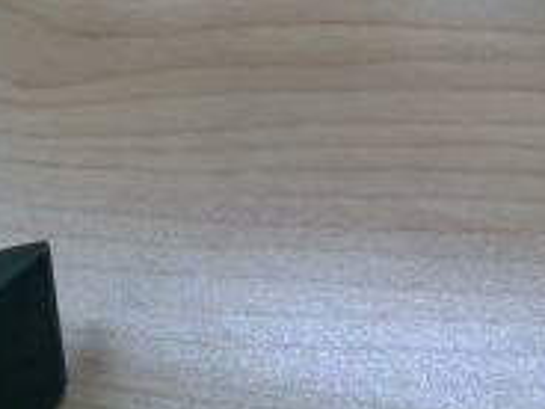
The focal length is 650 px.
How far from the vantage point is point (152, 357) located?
0.331 feet

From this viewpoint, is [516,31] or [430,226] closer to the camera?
[430,226]

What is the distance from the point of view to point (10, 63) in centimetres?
13.2

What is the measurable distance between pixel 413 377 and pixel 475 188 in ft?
0.120

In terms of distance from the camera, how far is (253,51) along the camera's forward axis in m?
0.130

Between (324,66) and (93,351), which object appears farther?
(324,66)

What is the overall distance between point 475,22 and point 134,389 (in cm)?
9.7

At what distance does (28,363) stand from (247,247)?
0.136 ft

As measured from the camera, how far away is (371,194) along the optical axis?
0.113m

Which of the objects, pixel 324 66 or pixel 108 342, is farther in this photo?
pixel 324 66

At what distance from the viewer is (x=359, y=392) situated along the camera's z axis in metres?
0.096

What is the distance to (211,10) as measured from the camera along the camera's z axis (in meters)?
0.136

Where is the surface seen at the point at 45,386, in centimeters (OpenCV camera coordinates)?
(-3.1, 2.5, 8.9)

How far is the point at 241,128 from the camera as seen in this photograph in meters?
0.121

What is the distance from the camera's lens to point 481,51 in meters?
0.128

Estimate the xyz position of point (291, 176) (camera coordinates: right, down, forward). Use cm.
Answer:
(0.4, -0.5, 11.6)

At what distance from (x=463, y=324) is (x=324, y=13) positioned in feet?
0.231

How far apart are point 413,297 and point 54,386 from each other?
0.057 metres

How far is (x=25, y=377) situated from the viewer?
0.078m

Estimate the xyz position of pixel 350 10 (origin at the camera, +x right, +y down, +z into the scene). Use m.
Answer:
(0.017, -0.040, 0.135)
